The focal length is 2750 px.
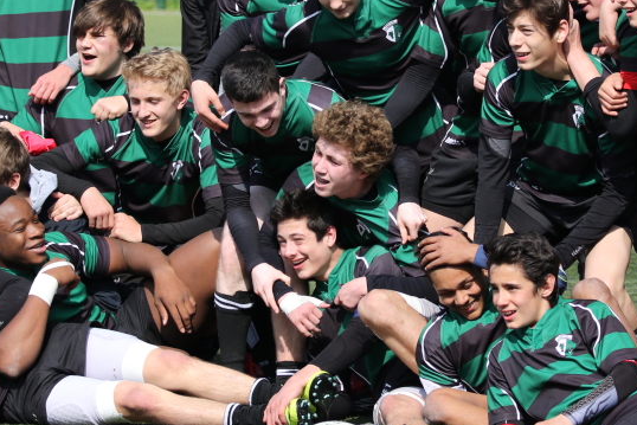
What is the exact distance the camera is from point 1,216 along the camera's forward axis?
33.4 feet

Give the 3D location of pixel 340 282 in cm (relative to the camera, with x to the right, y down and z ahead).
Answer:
(8, 26, 1023)

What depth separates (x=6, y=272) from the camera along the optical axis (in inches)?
402

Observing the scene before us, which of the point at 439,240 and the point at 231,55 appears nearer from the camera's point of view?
the point at 439,240

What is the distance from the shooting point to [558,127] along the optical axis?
9969mm

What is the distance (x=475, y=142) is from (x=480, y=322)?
1.81m

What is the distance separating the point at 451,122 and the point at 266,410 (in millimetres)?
2256

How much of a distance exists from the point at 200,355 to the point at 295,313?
167cm

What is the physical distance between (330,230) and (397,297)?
0.79m

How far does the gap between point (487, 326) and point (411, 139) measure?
6.38 feet

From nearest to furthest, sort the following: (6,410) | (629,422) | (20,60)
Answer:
(629,422) → (6,410) → (20,60)

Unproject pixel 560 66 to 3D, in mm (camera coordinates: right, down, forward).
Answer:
(866, -521, 9816)

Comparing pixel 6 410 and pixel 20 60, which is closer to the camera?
pixel 6 410

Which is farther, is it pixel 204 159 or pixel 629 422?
pixel 204 159

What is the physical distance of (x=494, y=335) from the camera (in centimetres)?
914

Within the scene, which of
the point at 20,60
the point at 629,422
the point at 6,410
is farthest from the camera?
the point at 20,60

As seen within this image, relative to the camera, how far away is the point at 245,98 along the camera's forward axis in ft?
32.6

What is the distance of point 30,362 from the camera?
381 inches

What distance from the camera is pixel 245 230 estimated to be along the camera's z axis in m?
10.4

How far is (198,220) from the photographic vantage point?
11183 millimetres

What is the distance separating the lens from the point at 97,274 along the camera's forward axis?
10771 millimetres

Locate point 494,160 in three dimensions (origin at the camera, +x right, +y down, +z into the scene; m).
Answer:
(0.64, -0.19, 10.02)

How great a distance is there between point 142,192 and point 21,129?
645 millimetres
